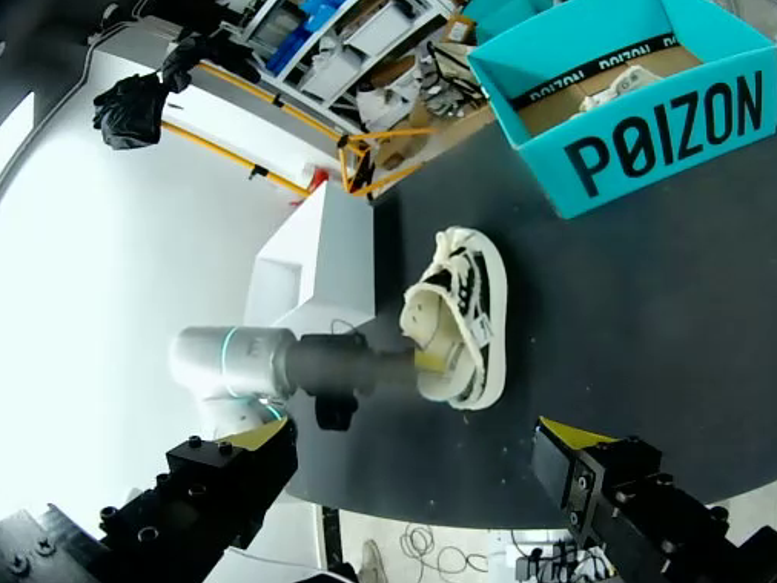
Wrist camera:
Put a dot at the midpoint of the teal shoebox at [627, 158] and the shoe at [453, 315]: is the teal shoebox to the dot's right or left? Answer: right
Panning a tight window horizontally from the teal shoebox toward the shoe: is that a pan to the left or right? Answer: left
